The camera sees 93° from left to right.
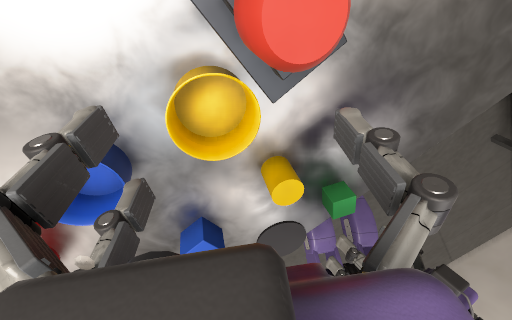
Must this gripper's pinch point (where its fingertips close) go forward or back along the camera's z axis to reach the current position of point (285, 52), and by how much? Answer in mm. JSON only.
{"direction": "forward", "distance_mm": 43}

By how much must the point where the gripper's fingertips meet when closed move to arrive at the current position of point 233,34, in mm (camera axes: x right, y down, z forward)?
(-10, -127, 115)

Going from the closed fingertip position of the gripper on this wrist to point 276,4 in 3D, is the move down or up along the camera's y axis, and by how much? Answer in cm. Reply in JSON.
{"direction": "up", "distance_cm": 10.1}

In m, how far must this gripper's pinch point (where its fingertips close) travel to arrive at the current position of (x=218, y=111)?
0.222

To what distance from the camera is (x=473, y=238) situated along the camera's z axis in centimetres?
284.3

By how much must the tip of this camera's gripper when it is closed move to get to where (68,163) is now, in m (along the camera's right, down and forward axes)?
(-0.064, 0.014, -0.051)

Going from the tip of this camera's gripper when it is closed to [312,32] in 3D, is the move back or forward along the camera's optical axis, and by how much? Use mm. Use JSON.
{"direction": "forward", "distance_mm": 40}

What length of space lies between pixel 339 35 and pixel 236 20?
95 mm

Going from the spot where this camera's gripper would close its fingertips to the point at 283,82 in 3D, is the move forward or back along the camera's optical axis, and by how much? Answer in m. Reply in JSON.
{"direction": "forward", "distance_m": 0.159}

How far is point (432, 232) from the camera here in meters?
0.096

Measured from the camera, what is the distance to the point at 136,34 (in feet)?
0.949

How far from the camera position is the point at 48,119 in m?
0.317

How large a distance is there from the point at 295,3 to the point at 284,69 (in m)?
0.050

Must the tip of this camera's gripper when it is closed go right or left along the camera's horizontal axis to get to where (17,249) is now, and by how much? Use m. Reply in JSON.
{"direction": "left", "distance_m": 0.045}

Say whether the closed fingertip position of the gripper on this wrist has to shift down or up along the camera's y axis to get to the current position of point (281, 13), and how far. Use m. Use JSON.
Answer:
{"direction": "up", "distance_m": 0.097}

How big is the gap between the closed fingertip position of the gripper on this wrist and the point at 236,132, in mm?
222

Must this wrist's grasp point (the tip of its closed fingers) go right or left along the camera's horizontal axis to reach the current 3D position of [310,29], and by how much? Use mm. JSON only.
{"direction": "right", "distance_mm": 58}

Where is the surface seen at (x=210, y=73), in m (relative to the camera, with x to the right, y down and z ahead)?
(-0.052, -0.098, 0.275)

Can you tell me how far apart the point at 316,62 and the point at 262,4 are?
6.7 centimetres

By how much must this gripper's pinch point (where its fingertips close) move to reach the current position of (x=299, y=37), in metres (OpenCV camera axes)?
(0.049, -0.085, 0.040)
